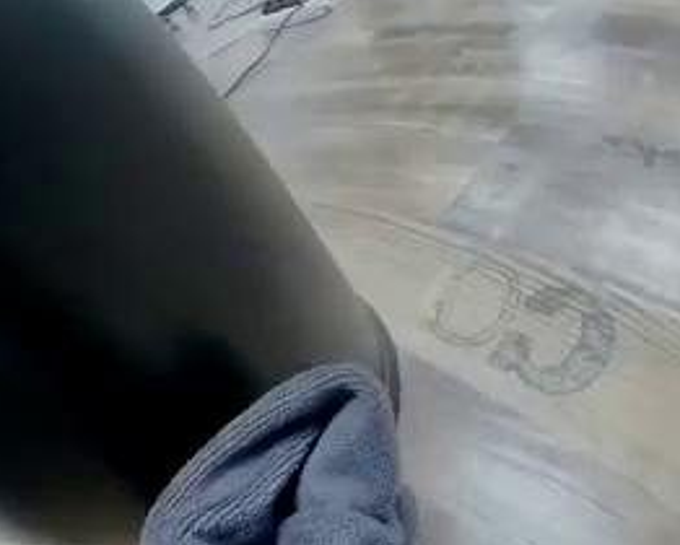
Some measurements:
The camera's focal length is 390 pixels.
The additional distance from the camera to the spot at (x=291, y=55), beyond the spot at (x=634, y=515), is 56.6 cm.
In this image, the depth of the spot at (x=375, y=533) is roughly 8.8 cm.
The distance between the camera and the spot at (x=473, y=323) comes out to 23.4 cm.
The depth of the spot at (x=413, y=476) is 19.0 cm.
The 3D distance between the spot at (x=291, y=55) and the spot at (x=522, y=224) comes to 59.9 cm.
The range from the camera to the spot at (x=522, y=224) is 26.5 cm.
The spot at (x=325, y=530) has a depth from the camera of 8.4 cm.
